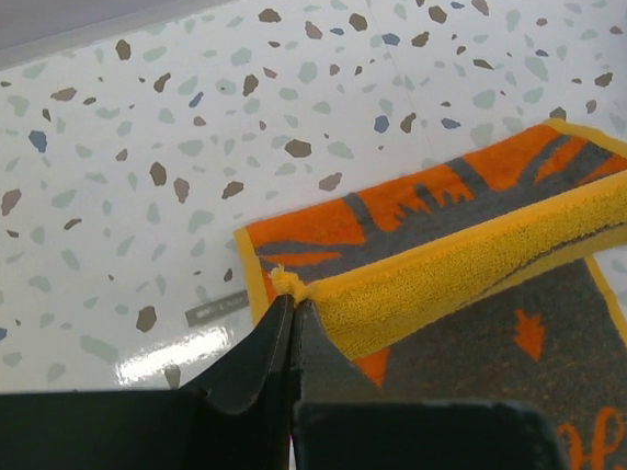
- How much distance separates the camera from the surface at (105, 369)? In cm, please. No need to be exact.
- Around 30 cm.
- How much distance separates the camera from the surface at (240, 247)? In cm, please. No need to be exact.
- Around 33 cm.
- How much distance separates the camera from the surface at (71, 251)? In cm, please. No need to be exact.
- Around 32 cm.
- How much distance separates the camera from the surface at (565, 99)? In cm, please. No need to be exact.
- Around 36 cm.
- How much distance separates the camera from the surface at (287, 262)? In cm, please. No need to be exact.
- Around 32 cm.
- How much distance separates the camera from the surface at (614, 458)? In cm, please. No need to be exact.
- Around 29 cm.
